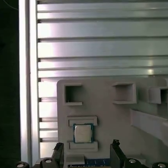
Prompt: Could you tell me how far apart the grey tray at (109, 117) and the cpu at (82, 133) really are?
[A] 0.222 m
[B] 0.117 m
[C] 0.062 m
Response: [C]

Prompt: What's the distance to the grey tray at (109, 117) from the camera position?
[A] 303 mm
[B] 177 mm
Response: [A]

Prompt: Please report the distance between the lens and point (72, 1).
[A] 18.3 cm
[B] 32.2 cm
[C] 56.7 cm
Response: [B]

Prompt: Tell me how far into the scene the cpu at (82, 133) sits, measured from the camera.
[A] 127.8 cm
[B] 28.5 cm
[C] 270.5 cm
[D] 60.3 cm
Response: [B]

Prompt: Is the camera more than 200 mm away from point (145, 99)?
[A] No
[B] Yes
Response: [B]

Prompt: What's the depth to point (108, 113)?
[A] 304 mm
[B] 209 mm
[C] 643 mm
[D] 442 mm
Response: [A]

